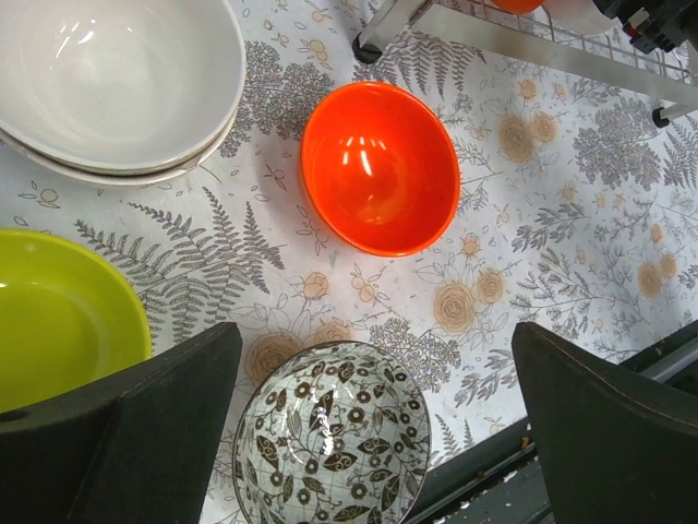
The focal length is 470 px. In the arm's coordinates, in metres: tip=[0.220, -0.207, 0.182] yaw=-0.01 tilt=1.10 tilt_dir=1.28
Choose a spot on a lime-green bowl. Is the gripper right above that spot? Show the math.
Lime-green bowl: pixel (35, 326)
Where the gripper would land: (252, 333)
Offset right in the image ~ -0.111 m
Offset up in the image ~ 0.002 m
Image right, in the arm's axes = (cos(yaw), sin(yaw)) = (cos(-0.01), sin(-0.01)) = (1.000, -0.010)
Image up, in the arm's axes = (-sin(yaw), cos(yaw)) = (0.010, 1.000)
Move = offset right * image right + offset up * image up = -0.111 * (1.000, -0.010) + 0.002 * (0.010, 1.000) = (-0.111, 0.003) m
Target = tip + move = (0.220, -0.207) + (-0.111, 0.003) = (0.109, -0.204) m
Length of the move = sqrt((-0.111)**2 + 0.003**2) = 0.111 m
Lined up (within 0.02 m)? 0.111 >= 0.02, so no
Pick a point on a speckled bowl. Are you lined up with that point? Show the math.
Speckled bowl: pixel (331, 452)
Where the gripper would land: (252, 333)
Offset right in the image ~ 0.052 m
Offset up in the image ~ -0.074 m
Image right, in the arm's axes = (cos(yaw), sin(yaw)) = (cos(-0.01), sin(-0.01)) = (1.000, -0.010)
Image up, in the arm's axes = (-sin(yaw), cos(yaw)) = (0.010, 1.000)
Move = offset right * image right + offset up * image up = 0.052 * (1.000, -0.010) + (-0.074) * (0.010, 1.000) = (0.051, -0.075) m
Target = tip + move = (0.220, -0.207) + (0.051, -0.075) = (0.271, -0.282) m
Length of the move = sqrt(0.051**2 + (-0.075)**2) = 0.091 m
Lined up (within 0.02 m)? 0.091 >= 0.02, so no
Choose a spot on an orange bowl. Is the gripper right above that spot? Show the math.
Orange bowl: pixel (378, 158)
Where the gripper would land: (252, 333)
Offset right in the image ~ 0.075 m
Offset up in the image ~ 0.121 m
Image right, in the arm's axes = (cos(yaw), sin(yaw)) = (cos(-0.01), sin(-0.01)) = (1.000, -0.010)
Image up, in the arm's axes = (-sin(yaw), cos(yaw)) = (0.010, 1.000)
Move = offset right * image right + offset up * image up = 0.075 * (1.000, -0.010) + 0.121 * (0.010, 1.000) = (0.076, 0.120) m
Target = tip + move = (0.220, -0.207) + (0.076, 0.120) = (0.296, -0.087) m
Length of the move = sqrt(0.076**2 + 0.120**2) = 0.142 m
Lined up (within 0.02 m)? 0.142 >= 0.02, so no
